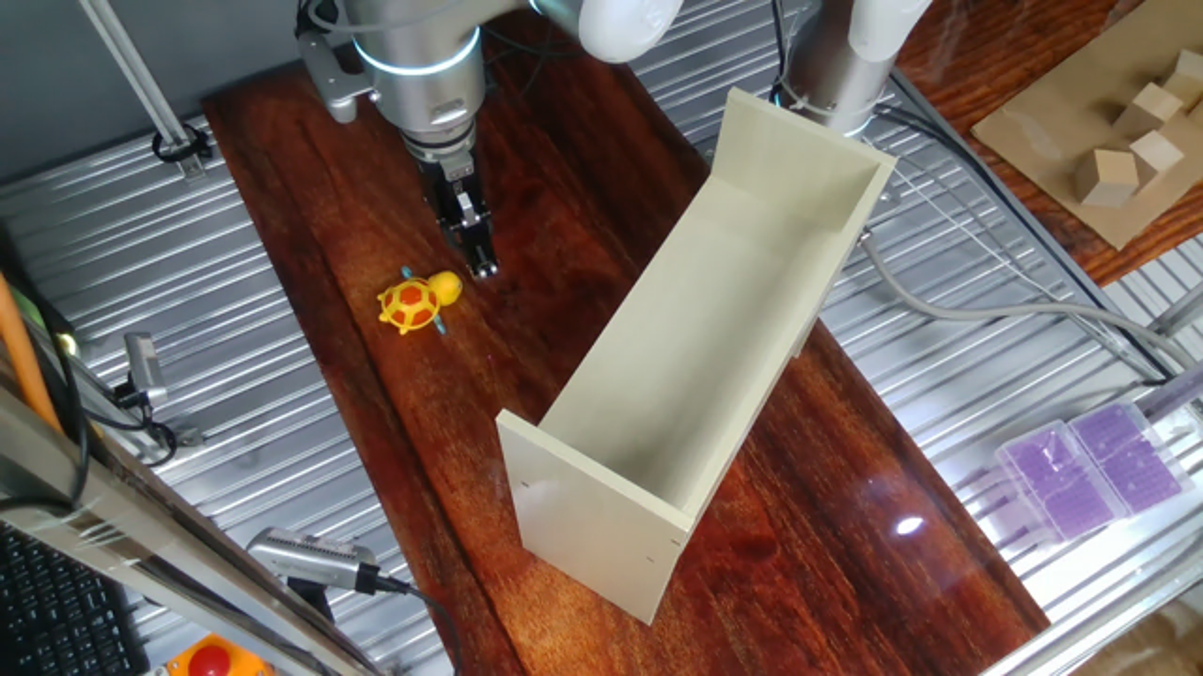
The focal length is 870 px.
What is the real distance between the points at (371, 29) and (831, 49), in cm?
54.2
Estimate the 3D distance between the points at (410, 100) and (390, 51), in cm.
5.3
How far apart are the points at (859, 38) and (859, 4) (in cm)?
4.9
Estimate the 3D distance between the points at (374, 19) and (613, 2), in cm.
17.6
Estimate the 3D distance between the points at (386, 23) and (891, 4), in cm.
52.7
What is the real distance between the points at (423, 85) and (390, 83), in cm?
2.9
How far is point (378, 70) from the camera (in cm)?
68.7
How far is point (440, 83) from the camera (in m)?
0.696
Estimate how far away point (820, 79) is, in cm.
100.2
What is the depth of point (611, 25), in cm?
61.6
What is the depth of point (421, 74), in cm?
68.1
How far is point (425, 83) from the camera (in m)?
0.691
